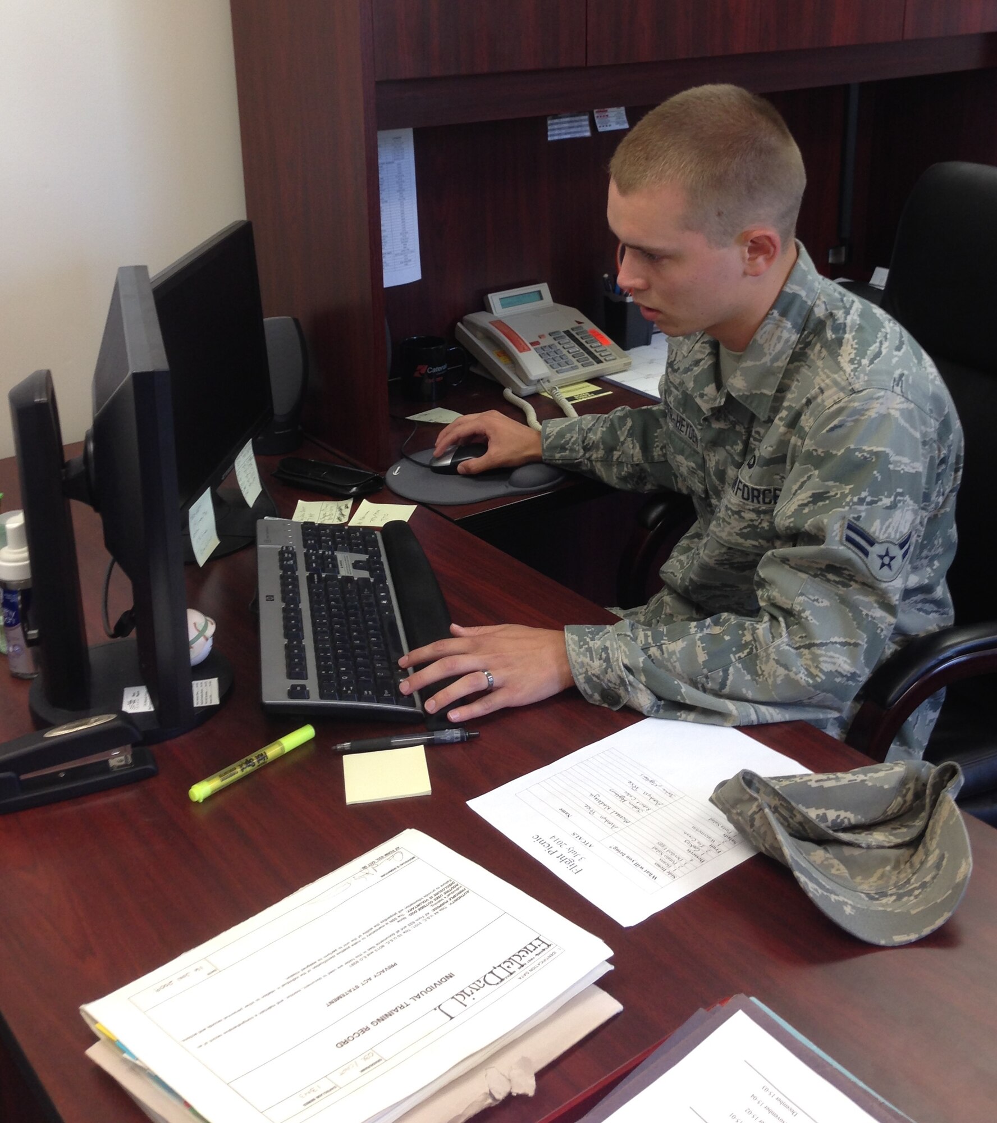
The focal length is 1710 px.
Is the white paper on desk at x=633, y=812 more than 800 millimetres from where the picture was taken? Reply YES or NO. YES
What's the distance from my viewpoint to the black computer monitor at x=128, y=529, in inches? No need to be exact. Around 60 inches
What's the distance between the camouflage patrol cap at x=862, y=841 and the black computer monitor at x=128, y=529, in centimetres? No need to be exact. Around 70 centimetres
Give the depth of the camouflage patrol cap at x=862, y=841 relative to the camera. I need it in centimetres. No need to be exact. Around 148 centimetres
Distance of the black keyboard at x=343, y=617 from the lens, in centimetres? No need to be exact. Around 179 centimetres
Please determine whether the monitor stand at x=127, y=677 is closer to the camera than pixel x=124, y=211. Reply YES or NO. YES
